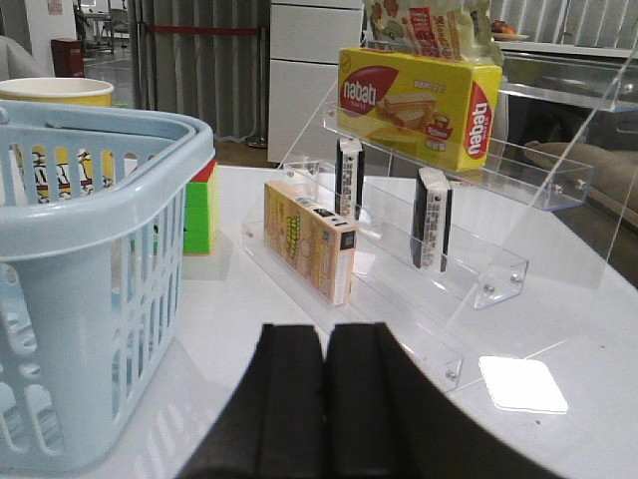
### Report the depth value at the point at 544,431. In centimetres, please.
36.4 cm

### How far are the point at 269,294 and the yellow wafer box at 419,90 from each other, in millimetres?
250 mm

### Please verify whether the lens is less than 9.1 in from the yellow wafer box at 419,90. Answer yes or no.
No

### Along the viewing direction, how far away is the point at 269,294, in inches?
20.1 in

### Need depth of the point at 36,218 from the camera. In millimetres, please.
200 mm

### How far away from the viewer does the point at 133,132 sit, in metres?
0.396 m

